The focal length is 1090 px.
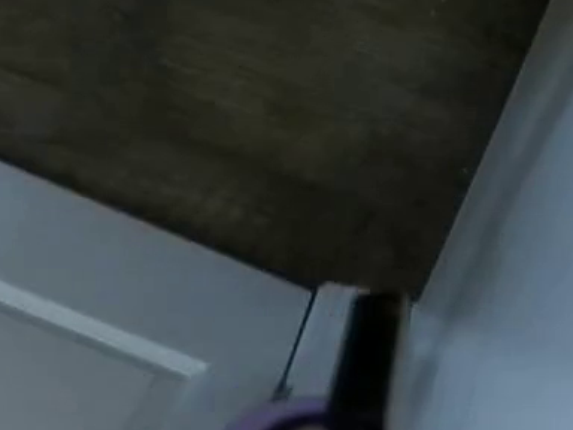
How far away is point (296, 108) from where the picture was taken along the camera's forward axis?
3.996 feet

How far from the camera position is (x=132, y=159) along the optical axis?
1.294m

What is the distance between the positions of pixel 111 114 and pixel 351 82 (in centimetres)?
27.3

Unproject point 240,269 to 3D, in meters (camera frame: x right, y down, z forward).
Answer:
(-0.051, 0.065, 1.339)

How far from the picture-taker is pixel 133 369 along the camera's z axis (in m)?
1.163

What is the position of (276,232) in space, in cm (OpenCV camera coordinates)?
(-0.9, 2.0, 129.5)

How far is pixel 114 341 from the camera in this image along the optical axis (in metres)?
1.190

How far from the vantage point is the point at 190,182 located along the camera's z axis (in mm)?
1292

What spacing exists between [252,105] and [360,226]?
0.182m

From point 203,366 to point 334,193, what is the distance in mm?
241

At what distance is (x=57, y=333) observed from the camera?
1.174 metres

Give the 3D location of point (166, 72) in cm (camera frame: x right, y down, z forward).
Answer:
(-12.4, -15.4, 123.6)

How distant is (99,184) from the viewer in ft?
4.324

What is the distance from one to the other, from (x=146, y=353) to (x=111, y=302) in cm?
7.5

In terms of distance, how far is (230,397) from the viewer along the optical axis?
116.2cm

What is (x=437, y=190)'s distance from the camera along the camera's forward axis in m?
1.222
